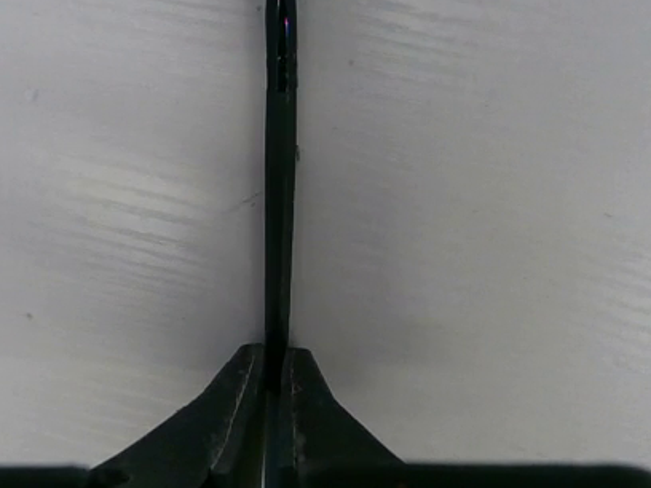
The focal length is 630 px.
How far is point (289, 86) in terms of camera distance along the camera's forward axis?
12.5 cm

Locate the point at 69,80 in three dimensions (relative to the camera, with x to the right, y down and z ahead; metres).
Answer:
(-0.051, -0.032, 0.123)

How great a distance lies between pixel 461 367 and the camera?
15.1 centimetres

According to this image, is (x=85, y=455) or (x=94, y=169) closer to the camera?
(x=94, y=169)

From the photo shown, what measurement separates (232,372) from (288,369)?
0.046 ft

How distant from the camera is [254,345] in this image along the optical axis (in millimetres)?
144

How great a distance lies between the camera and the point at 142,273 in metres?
0.14

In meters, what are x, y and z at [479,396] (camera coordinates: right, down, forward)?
(0.038, 0.038, 0.155)

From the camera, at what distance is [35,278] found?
0.455 feet

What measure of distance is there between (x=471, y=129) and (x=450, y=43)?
1.8cm

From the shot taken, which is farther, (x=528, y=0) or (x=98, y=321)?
(x=98, y=321)

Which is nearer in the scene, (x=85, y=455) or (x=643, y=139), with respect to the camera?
(x=643, y=139)

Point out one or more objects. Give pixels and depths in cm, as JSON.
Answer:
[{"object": "thin black pencil", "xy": [280, 136], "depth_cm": 12.8}]

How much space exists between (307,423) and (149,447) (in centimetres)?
2.4

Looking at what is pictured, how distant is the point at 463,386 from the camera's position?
6.05 inches

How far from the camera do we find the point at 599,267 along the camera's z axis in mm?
143

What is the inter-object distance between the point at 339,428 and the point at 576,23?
0.09 metres

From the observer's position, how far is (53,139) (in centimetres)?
12.8
